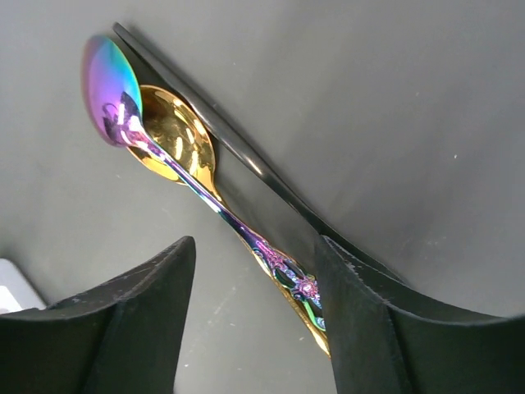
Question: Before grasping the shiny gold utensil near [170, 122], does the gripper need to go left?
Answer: yes

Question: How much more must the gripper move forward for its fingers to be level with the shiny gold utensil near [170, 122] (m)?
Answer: Looking down the gripper's axis, the fingertips are behind the shiny gold utensil near [170, 122] by 0.044 m.

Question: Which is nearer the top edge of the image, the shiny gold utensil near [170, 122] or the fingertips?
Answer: The shiny gold utensil near [170, 122] is nearer the top of the image than the fingertips.

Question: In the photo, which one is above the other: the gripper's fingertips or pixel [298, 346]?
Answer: In the photo, the gripper's fingertips are above pixel [298, 346].

